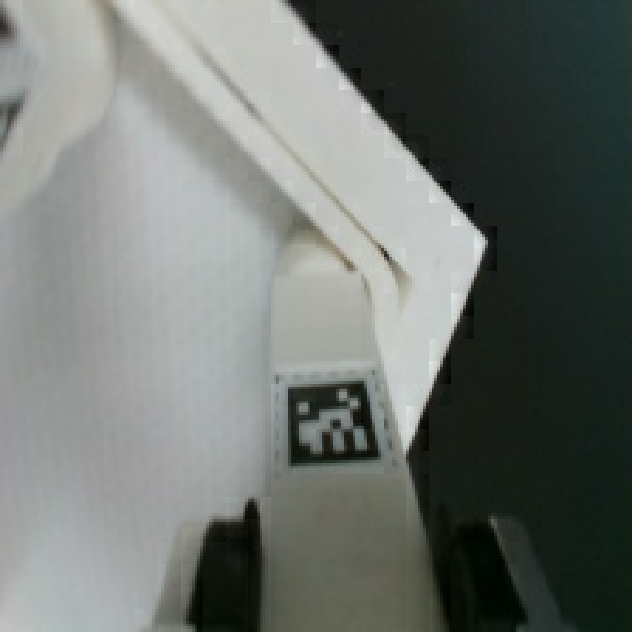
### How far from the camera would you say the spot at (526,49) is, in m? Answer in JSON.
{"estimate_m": 0.182}

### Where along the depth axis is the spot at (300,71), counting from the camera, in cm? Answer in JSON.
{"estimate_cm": 14.7}

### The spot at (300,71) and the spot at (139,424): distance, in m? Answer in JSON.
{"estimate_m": 0.109}

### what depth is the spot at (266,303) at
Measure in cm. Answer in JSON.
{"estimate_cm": 18.7}

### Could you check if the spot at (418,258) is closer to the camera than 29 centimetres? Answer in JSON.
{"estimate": true}

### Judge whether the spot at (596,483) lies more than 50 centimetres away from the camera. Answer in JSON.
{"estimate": false}

